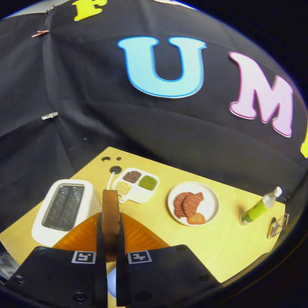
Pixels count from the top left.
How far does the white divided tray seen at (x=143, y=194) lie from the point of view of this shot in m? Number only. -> 0.483
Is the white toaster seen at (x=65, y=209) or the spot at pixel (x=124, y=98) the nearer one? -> white toaster seen at (x=65, y=209)
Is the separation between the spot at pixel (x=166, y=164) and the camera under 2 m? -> Yes.
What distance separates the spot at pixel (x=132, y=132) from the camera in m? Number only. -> 0.677
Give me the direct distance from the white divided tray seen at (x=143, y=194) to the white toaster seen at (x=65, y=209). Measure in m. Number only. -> 0.285
